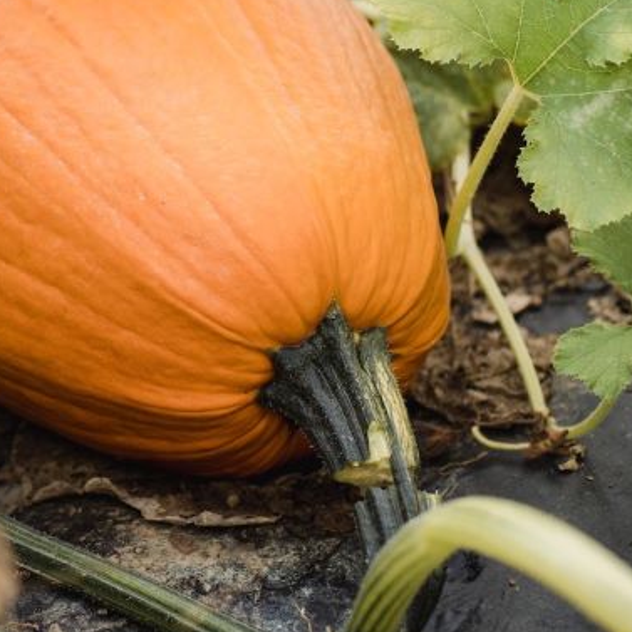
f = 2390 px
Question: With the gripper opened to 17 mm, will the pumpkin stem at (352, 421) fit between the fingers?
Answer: No

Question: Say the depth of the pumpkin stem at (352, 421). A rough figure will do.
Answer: 98 cm

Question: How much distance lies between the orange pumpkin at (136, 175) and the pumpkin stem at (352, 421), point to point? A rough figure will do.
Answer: 14 cm

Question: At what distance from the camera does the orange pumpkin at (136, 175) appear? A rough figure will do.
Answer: 100 cm

